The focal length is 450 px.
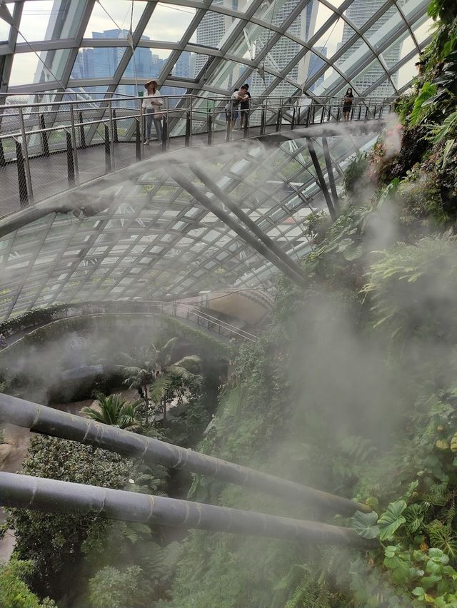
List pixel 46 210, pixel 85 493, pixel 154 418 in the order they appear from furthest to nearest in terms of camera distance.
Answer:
1. pixel 154 418
2. pixel 46 210
3. pixel 85 493

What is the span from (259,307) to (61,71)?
1721 centimetres

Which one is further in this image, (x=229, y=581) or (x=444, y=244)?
(x=229, y=581)

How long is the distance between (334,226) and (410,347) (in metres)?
4.78

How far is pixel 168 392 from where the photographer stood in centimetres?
2023

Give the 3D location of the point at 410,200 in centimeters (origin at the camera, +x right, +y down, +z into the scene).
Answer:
(361, -204, 882)

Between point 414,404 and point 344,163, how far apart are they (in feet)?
59.0

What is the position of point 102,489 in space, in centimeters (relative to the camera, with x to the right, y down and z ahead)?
(-111, 163, 392)

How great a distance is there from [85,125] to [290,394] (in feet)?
24.9

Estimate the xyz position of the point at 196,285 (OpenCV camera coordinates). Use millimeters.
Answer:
(-2134, -1271, 29922)

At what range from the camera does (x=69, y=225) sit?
1541cm

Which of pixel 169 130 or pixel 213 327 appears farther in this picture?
pixel 213 327

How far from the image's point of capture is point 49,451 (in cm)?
1321

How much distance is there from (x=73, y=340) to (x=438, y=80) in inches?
859

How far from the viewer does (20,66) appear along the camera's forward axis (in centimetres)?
1016

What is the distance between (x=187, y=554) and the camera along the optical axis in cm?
1165

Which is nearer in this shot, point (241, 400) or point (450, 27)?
point (450, 27)

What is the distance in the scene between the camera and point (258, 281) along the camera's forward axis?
30125mm

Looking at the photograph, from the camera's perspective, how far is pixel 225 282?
2969cm

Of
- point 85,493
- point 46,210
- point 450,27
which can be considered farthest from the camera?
point 450,27

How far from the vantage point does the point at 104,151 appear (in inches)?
304

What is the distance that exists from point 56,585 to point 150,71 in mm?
15220

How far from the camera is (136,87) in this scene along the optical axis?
13.3 m
